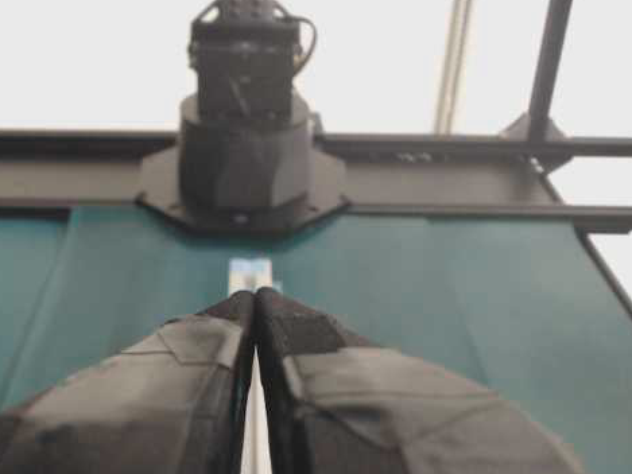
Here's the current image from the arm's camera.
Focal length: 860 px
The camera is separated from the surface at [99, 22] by 53 inches.
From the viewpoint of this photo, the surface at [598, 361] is 26 inches away.
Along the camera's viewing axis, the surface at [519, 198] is 36 inches out.
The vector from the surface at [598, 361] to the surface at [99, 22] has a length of 39 inches.
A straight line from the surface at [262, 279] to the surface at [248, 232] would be 5 inches long.
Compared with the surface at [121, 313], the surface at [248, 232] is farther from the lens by 4 inches.
